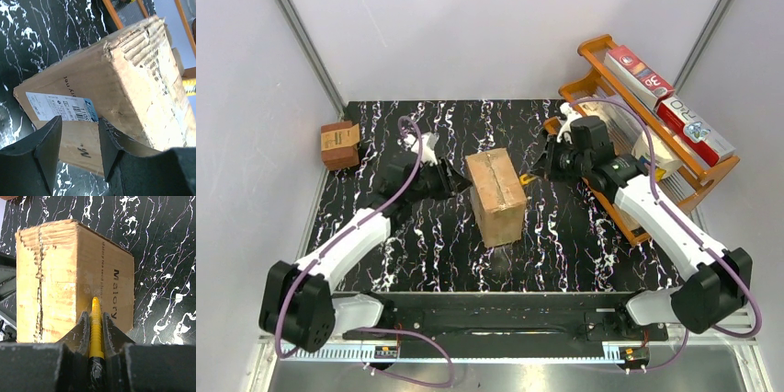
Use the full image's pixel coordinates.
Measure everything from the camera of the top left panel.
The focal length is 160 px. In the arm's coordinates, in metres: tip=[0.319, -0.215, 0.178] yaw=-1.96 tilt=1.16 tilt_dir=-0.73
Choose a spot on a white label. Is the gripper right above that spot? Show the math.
White label: at (60, 107)
Where the gripper would land: (21, 123)
Gap right in the image ≈ 0.001 m
Gap up in the image ≈ 0.016 m
Image right, in the arm's axes = (cos(yaw), sin(yaw)) = (cos(-1.96), sin(-1.96)) = (-0.379, -0.925)
Image up, in the arm's axes = (-sin(yaw), cos(yaw)) = (0.925, -0.379)
Move = gap right × image right + gap up × image up = 0.001 × (-0.379, -0.925) + 0.016 × (0.925, -0.379) = (0.014, -0.007) m
New position = tip + move = (0.319, -0.215) + (0.014, -0.007) = (0.333, -0.222) m
Length of the move = √(0.014² + (-0.007)²) = 0.016 m
Lined up (within 0.02 m)? 0.016 < 0.02, so yes
